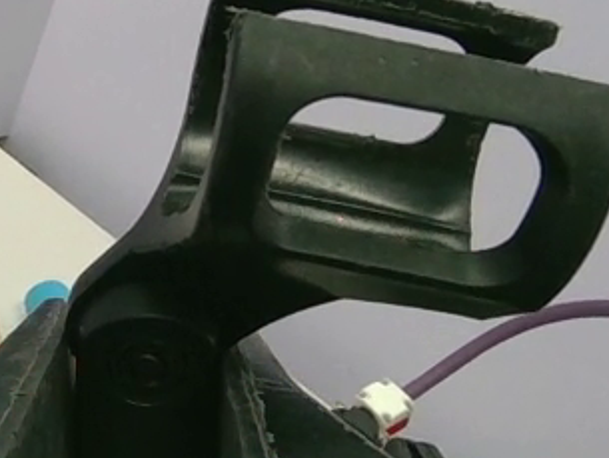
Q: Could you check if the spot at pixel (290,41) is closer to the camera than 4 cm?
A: no
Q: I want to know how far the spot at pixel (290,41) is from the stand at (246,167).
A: 1.4 cm
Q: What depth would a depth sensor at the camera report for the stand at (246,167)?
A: 9.5 cm
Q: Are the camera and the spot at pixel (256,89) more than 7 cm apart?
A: yes
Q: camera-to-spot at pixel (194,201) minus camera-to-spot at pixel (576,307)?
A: -61.9 cm
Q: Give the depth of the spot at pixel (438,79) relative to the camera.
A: 9.5 cm
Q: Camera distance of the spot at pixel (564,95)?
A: 9.6 cm
